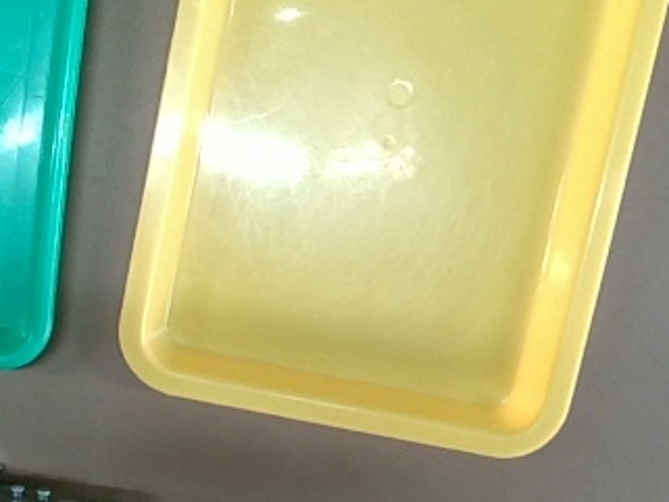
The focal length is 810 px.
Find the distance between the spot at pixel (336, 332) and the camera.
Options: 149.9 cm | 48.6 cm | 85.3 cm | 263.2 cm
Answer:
48.6 cm
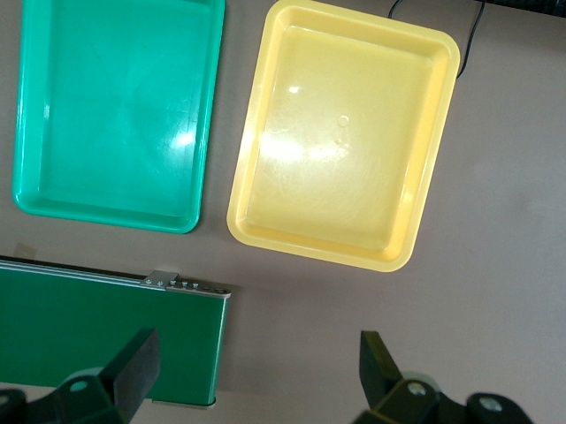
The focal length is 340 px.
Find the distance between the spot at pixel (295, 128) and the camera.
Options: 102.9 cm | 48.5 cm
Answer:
48.5 cm
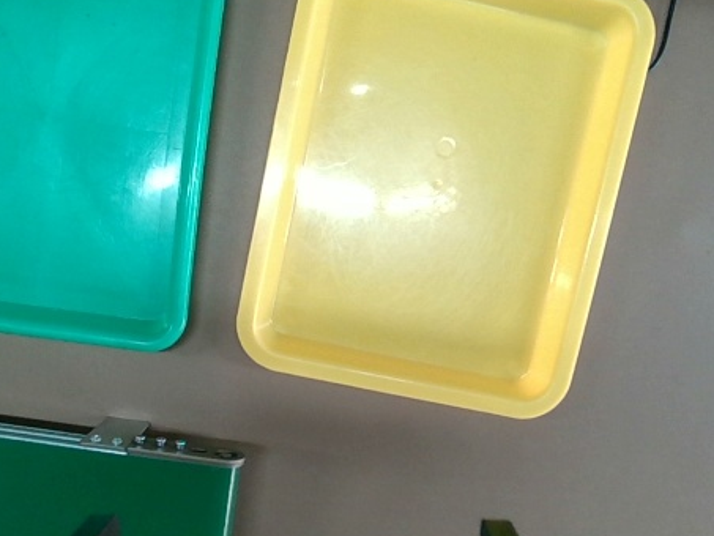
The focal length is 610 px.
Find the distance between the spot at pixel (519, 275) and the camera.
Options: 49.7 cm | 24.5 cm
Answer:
49.7 cm
